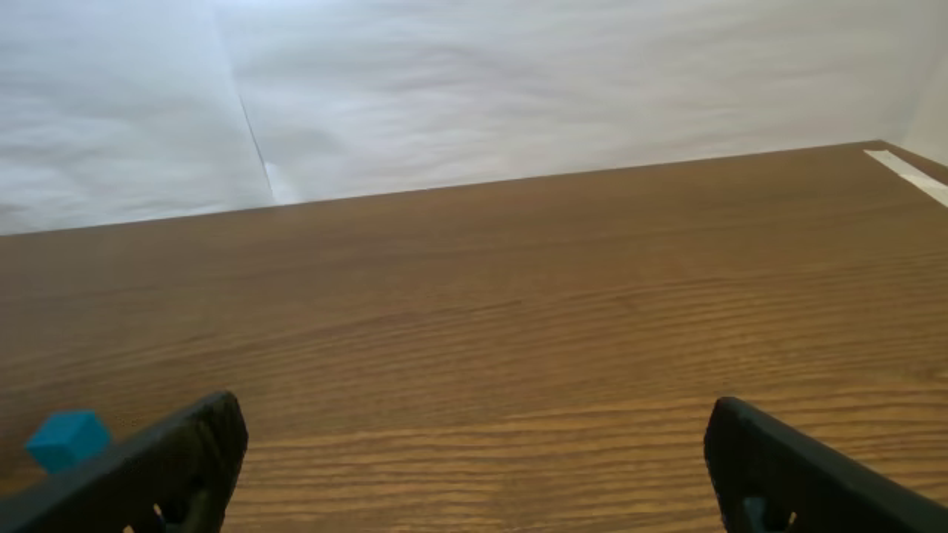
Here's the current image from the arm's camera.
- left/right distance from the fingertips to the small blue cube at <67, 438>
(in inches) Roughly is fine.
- 10 in to the left
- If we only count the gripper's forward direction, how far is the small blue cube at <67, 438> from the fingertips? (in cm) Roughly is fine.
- approximately 14 cm
